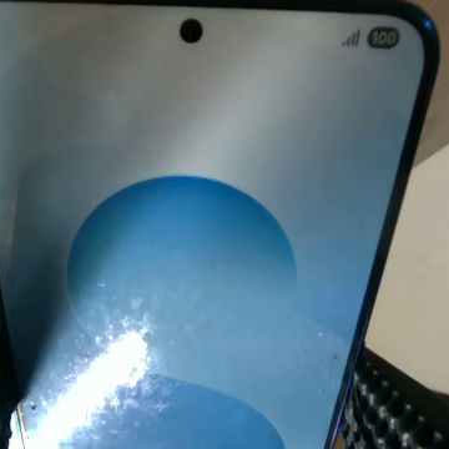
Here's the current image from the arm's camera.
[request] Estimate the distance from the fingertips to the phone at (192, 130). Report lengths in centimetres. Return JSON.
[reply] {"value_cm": 5.7}
